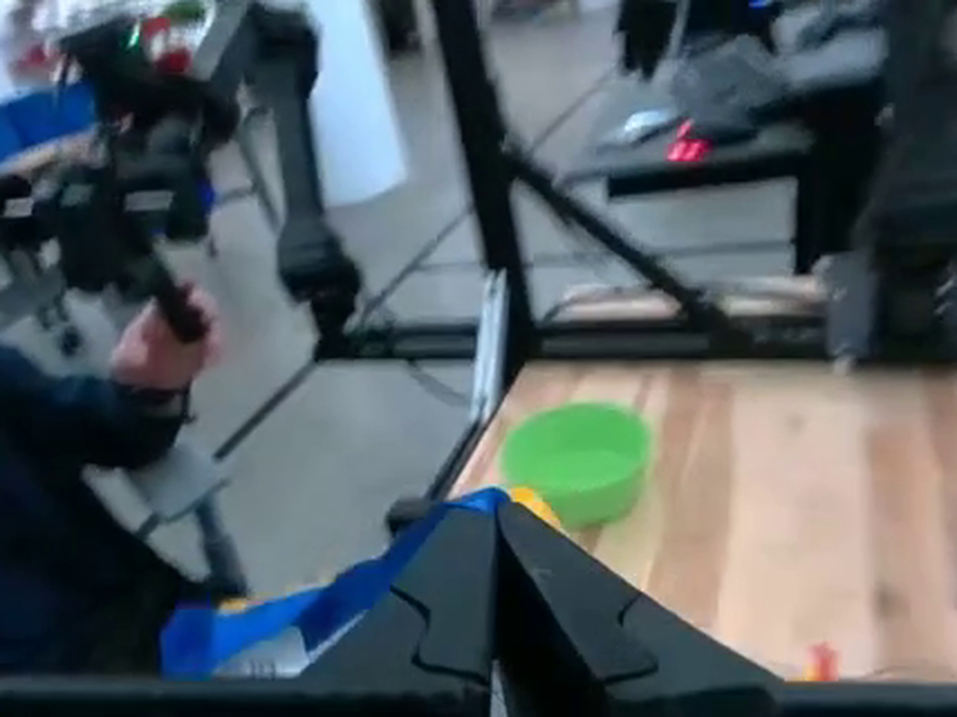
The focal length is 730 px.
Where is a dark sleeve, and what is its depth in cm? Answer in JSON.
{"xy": [75, 415], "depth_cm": 86.0}
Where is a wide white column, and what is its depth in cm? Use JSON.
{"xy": [352, 108], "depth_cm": 413.8}
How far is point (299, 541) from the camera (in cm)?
218.3
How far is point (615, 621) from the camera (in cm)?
6.7
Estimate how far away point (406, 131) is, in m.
5.240
